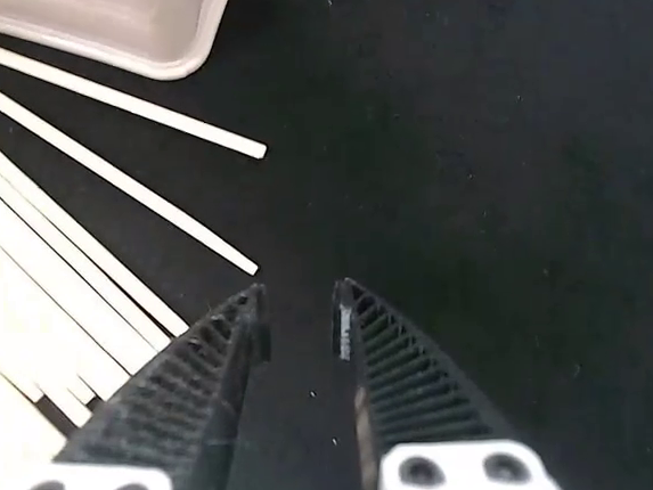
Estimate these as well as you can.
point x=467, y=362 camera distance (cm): 19.6
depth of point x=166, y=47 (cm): 18.8
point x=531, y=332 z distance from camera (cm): 20.2
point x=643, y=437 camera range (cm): 20.0
